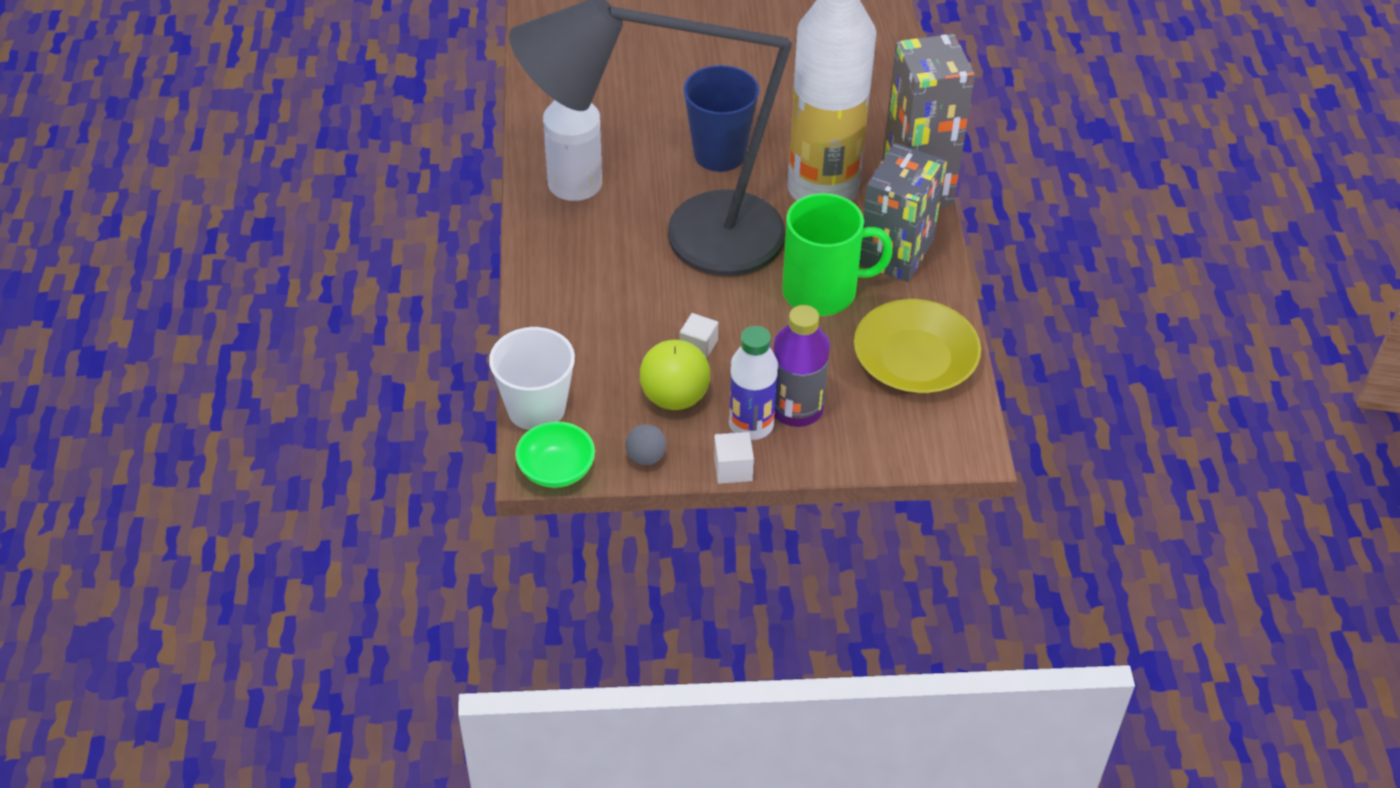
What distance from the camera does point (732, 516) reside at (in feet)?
9.911

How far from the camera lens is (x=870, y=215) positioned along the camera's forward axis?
203.8 centimetres

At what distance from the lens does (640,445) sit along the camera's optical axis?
6.145 ft

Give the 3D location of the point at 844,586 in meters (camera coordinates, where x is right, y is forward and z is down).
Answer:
(0.235, 2.930, 0.314)

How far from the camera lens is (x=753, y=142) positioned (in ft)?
6.629

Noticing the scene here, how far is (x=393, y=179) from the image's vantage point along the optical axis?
11.665 feet

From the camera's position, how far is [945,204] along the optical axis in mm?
2166

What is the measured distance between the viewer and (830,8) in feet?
6.469

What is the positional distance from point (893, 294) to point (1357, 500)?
1.365 metres

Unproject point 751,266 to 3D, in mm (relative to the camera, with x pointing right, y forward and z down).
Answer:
(60, 2080, -147)

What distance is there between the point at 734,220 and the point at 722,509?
1.008 meters

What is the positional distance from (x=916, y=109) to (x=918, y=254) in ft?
0.547

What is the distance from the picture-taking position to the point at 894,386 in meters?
1.951

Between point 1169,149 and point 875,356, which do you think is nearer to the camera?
point 875,356

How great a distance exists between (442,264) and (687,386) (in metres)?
1.586

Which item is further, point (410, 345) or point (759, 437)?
point (410, 345)

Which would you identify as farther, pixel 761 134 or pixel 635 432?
pixel 761 134
